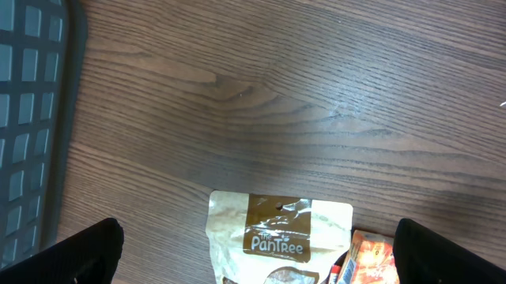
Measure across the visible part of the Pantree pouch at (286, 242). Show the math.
Physical span ≈ 15.3 cm
Opposite edges: (207, 236), (347, 248)
Span in the image = √((347 - 207)² + (248 - 236)²) = 141 px
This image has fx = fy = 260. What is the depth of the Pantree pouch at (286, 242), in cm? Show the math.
Depth = focal length × physical span / span in the image = 260 × 15.3 / 141 = 28.2 cm
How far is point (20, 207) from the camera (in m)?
0.242
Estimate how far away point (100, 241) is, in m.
0.083
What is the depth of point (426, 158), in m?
0.262
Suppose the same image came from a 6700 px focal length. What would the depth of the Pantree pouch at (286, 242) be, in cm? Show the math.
Depth = focal length × physical span / span in the image = 6700 × 15.3 / 141 = 727.0 cm
